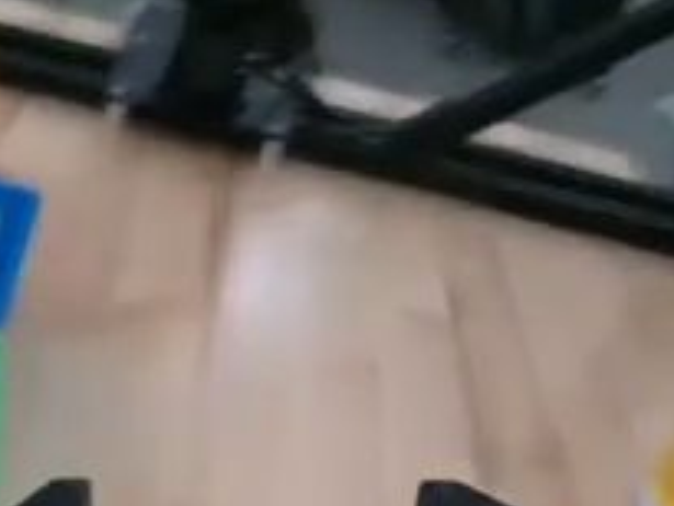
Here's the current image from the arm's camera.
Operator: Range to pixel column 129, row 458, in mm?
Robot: 429 mm.
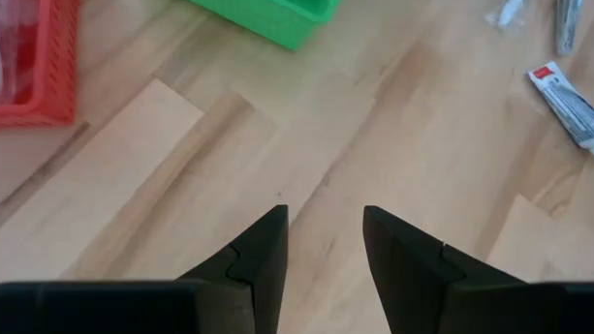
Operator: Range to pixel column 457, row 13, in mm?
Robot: 279 mm.
